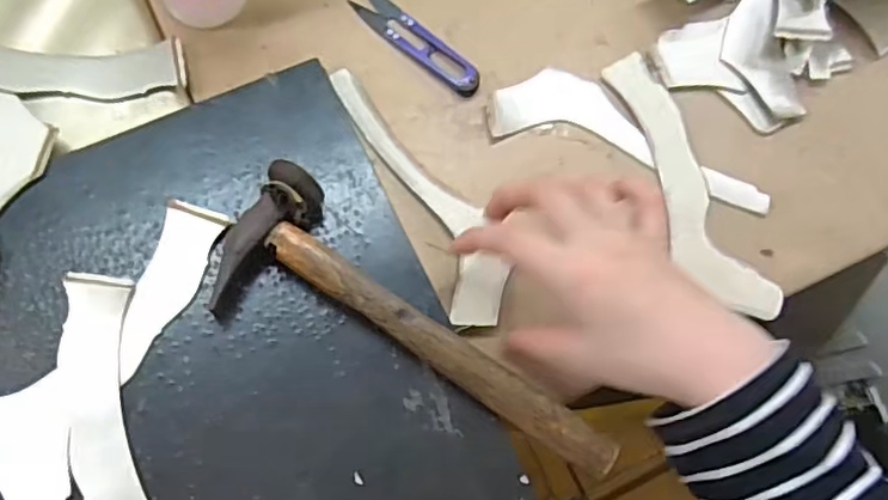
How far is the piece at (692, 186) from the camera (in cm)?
44.3
